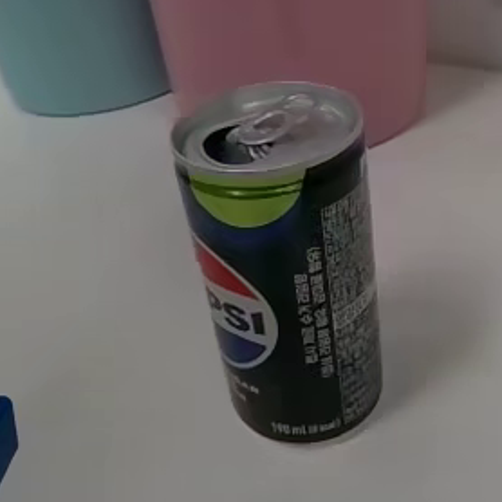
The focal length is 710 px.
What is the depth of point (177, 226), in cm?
34.3
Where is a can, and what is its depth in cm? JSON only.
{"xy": [277, 206], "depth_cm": 17.5}
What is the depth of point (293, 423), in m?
0.22
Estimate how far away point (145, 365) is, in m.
0.27
